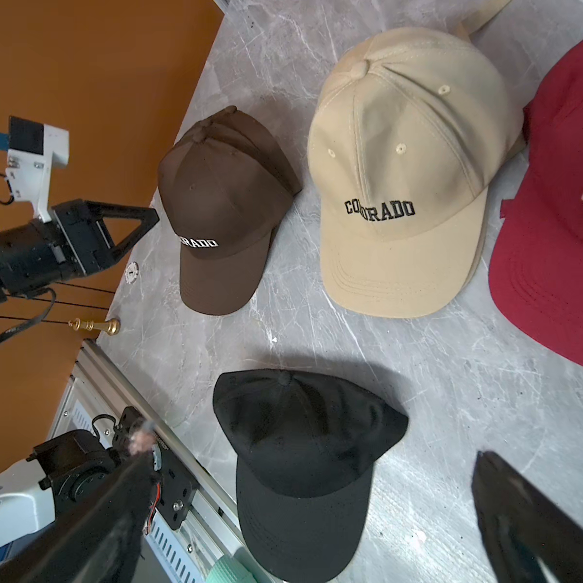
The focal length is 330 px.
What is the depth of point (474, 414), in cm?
30.5
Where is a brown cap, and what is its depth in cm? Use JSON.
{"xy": [227, 177], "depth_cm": 37.5}
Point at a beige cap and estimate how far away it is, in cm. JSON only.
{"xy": [418, 120], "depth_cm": 27.2}
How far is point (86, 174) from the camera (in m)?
0.58
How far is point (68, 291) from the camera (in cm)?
62.9
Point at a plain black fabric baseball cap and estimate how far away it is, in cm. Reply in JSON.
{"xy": [308, 428], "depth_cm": 30.7}
